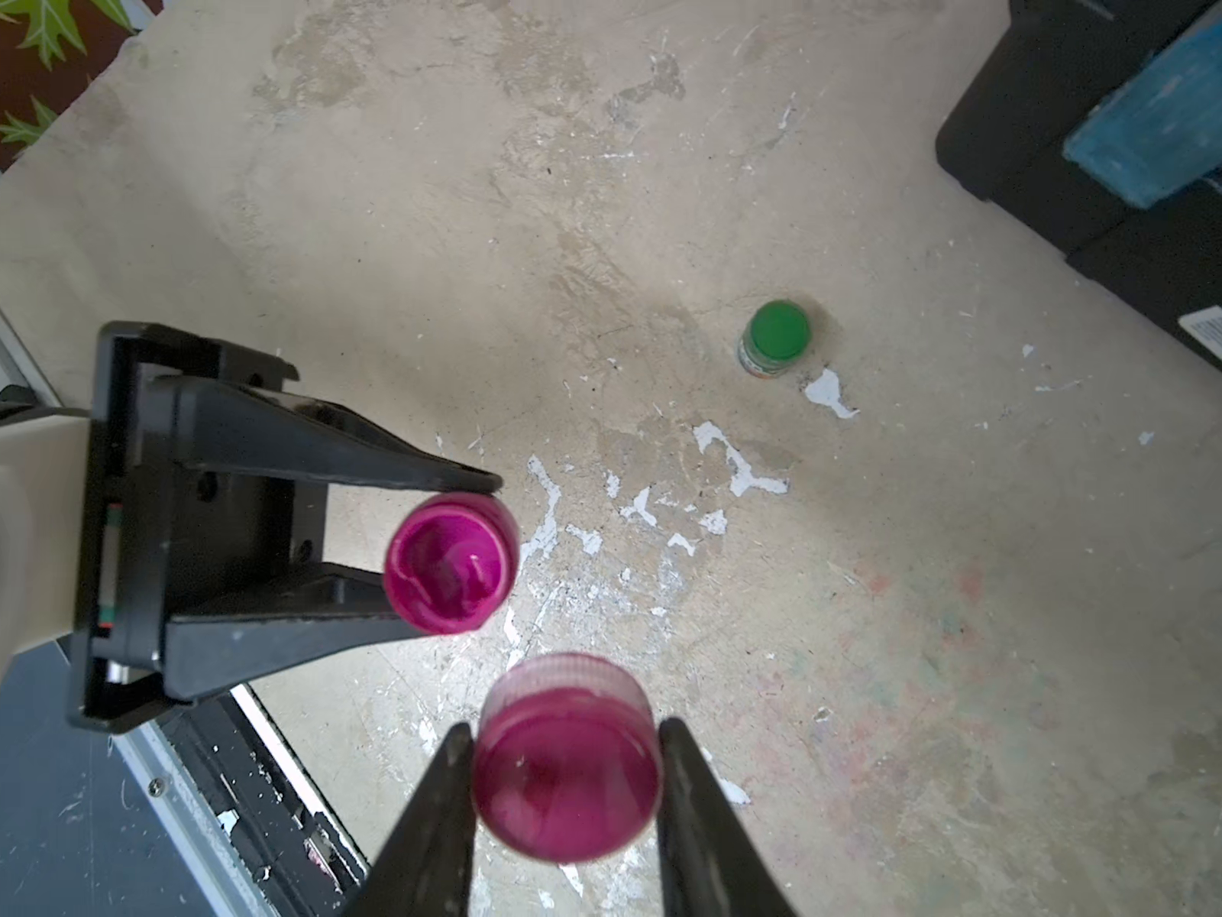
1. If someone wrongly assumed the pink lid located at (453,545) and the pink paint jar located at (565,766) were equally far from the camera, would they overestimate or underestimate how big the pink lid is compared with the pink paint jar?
Underestimate.
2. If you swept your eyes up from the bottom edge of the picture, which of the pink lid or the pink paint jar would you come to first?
The pink paint jar.
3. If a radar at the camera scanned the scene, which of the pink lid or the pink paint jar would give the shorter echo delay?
The pink paint jar.
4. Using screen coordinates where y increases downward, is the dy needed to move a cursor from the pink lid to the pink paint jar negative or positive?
Positive.
